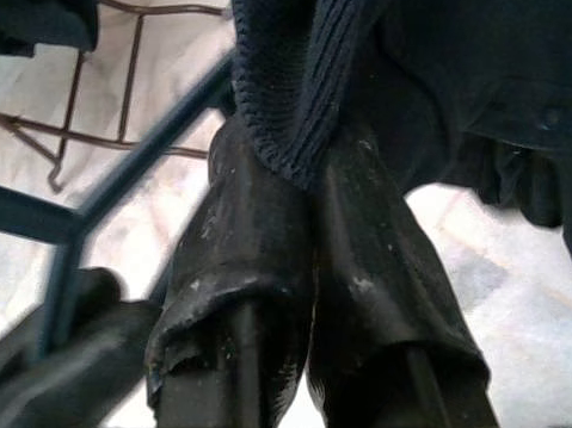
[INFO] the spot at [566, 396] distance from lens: 0.720 m
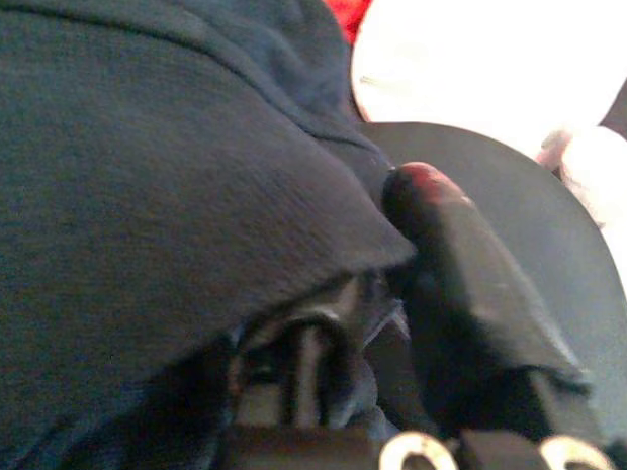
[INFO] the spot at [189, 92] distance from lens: 0.064 m
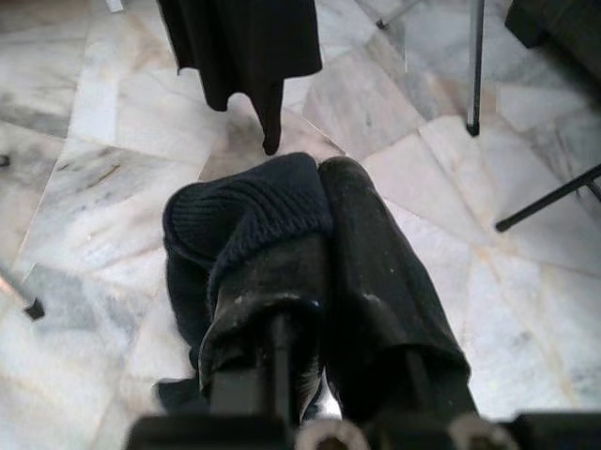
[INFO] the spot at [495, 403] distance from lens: 0.709 m
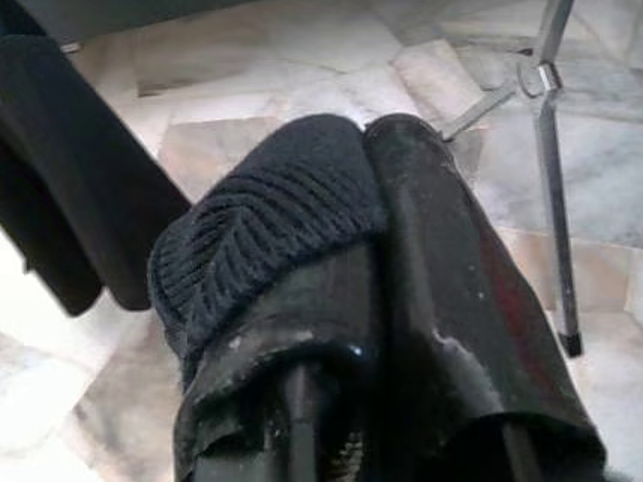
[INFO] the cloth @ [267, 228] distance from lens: 0.063 m
